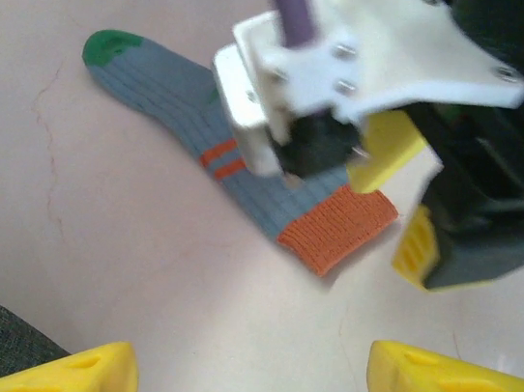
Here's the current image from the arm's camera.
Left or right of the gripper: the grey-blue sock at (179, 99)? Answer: Left
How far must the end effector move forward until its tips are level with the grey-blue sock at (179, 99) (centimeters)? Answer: About 26.7 centimetres
